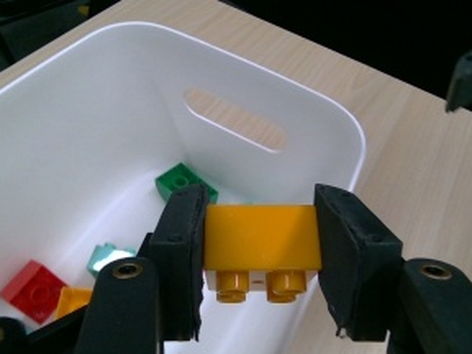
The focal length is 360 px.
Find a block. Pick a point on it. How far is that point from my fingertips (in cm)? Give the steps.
Where the fingertips would meet: pixel (261, 220), depth ≈ 11.4 cm
Block: pixel (30, 292), depth ≈ 24.1 cm
Forward = object depth - fingertip depth = 24.1 - 11.4 = 12.7 cm
Right of the fingertips ≈ -14.7 cm
Down from the fingertips ≈ 5.8 cm
Straight-line distance = √(forward² + right² + down²) = √(12.7² + (-14.7)² + 5.8²) = 20.3 cm
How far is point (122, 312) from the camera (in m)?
0.060
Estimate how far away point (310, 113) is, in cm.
21.7
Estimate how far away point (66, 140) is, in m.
0.242
